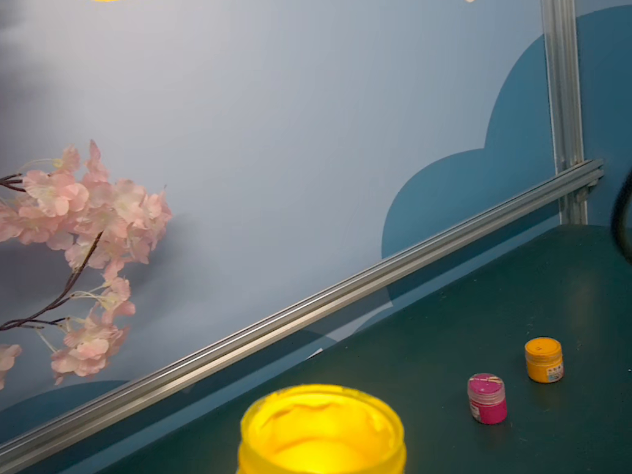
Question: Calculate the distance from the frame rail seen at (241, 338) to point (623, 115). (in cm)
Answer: About 66.1cm.

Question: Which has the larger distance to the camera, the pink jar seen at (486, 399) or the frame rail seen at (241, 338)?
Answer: The frame rail is the more distant one.

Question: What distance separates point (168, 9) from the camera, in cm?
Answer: It's about 51.5cm away.

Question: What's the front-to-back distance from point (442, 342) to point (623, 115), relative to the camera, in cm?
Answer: Just about 14.8cm.

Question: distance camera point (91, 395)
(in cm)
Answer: Estimated at 51.6cm.

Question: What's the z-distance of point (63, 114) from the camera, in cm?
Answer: 48.4cm from the camera.

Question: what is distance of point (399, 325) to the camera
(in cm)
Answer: About 58.9cm.

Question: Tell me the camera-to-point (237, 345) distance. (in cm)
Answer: Its depth is about 54.8cm.

